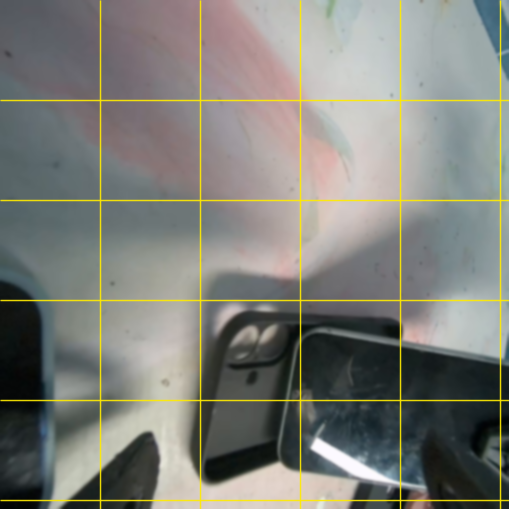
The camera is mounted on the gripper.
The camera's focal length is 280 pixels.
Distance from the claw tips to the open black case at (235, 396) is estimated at 50 mm.
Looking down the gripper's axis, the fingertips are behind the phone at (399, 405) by 39 mm.
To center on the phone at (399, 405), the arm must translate right.
